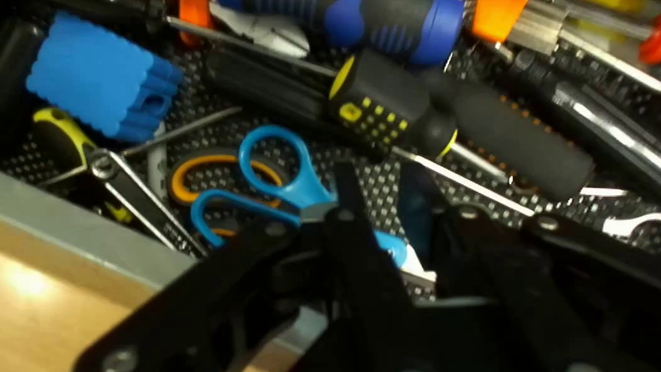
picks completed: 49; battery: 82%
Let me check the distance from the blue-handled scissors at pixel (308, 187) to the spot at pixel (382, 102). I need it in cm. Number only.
7.0
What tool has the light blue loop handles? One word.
Scissors
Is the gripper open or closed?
Slightly open
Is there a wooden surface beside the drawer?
Yes, at lower left
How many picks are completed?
49 picks
